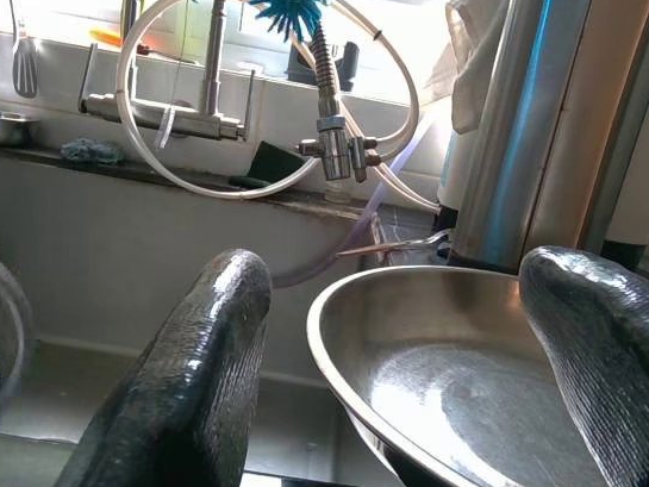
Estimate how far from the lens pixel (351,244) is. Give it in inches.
Roughly 21.6 in.

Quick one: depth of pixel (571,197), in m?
Roughly 0.337 m.

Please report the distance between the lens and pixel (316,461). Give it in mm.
Roughly 474 mm.

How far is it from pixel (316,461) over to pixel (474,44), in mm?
Roughly 437 mm.

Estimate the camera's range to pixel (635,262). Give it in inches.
Roughly 18.4 in.

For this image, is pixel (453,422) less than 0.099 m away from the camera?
Nope.

